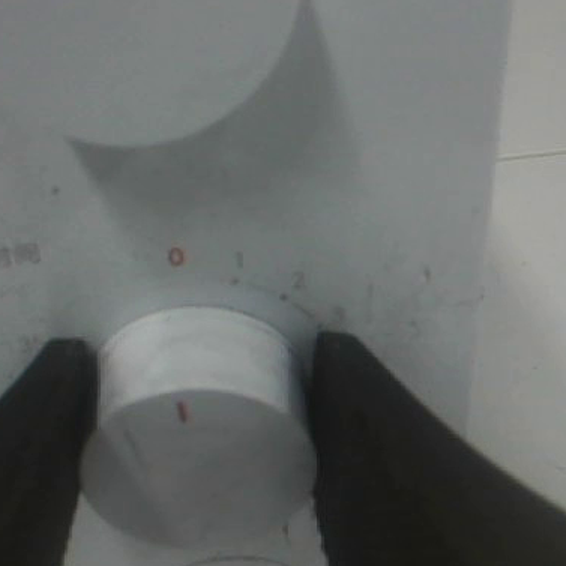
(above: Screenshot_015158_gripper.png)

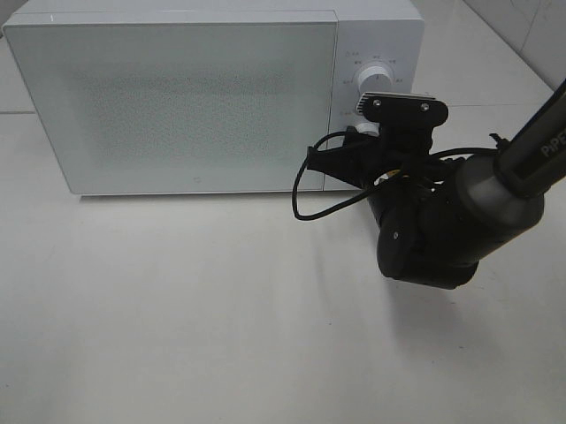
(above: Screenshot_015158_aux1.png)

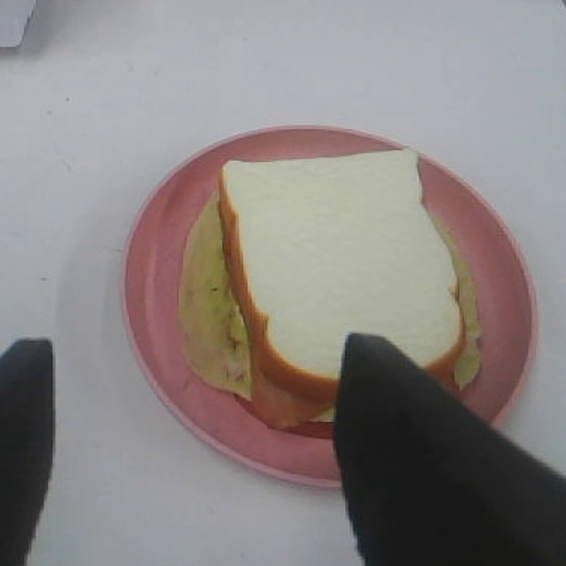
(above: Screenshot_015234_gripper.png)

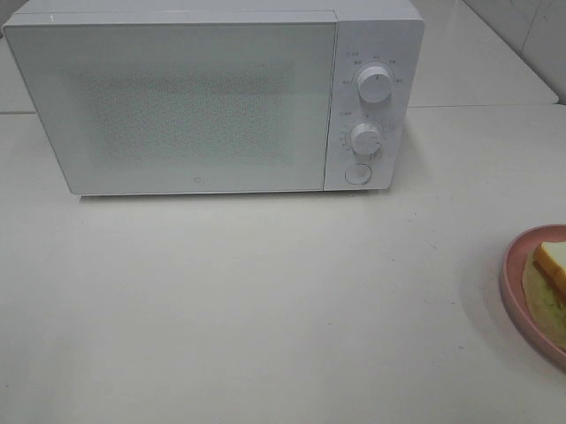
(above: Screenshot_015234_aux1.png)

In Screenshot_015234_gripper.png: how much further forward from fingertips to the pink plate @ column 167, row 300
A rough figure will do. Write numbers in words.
twenty-five centimetres
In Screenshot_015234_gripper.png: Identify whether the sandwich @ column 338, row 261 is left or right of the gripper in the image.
right
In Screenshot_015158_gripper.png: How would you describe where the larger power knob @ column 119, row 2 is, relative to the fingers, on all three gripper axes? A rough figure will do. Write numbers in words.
left one centimetre, up six centimetres, back two centimetres
